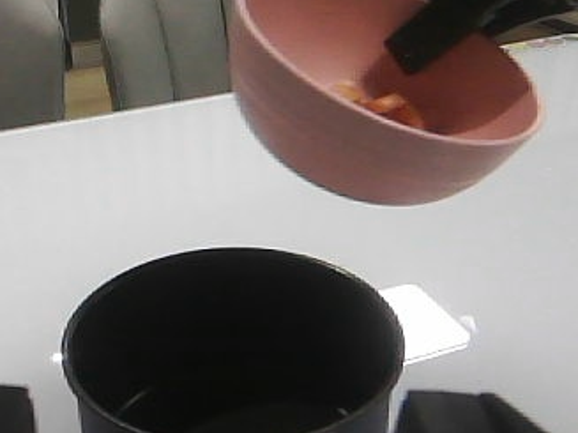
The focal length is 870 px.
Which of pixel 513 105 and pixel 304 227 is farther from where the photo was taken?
pixel 304 227

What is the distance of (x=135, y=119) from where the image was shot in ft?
2.982

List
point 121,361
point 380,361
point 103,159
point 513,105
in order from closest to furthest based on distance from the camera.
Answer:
point 513,105 → point 380,361 → point 121,361 → point 103,159

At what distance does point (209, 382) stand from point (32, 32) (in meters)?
0.781

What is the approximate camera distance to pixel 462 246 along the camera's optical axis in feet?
2.225

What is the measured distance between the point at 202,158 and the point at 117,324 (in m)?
0.371

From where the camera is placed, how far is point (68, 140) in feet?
2.820

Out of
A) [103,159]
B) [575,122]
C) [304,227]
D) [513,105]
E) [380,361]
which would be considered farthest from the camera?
[575,122]

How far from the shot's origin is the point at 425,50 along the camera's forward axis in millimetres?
390

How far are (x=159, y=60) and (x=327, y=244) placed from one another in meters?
0.675

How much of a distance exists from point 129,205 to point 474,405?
0.646 m

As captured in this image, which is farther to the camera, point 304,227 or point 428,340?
point 304,227

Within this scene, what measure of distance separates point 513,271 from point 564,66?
1.546 ft

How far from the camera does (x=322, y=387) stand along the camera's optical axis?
494mm

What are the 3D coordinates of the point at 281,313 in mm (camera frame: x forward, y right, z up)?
(490, -4, -55)

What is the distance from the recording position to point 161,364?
0.506m

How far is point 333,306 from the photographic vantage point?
470 millimetres

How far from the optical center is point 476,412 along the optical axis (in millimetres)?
111

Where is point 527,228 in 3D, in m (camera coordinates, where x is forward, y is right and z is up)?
(0.704, 0.186, -0.010)

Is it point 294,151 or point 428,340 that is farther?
point 428,340

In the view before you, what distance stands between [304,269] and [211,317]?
0.217 feet

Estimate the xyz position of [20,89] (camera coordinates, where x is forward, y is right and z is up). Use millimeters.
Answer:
(1180, -369, 175)

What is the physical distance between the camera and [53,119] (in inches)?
46.85
